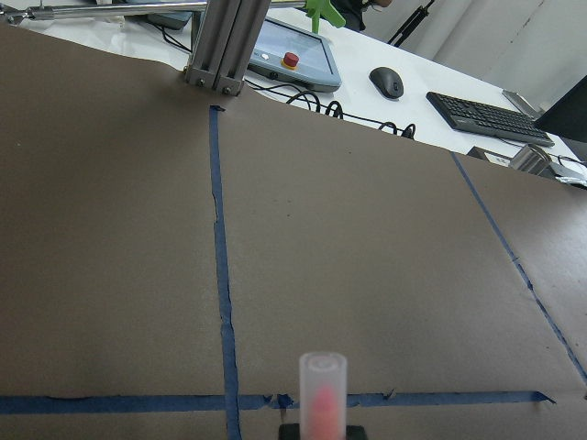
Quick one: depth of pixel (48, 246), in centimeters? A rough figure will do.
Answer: 31 cm
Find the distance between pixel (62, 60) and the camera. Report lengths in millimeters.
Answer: 455 mm
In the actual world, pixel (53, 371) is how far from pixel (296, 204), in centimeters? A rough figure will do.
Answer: 27 cm
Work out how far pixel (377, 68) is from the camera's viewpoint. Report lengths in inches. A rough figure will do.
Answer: 41 in
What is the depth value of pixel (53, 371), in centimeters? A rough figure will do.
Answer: 26 cm
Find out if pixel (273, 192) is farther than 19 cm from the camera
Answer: Yes
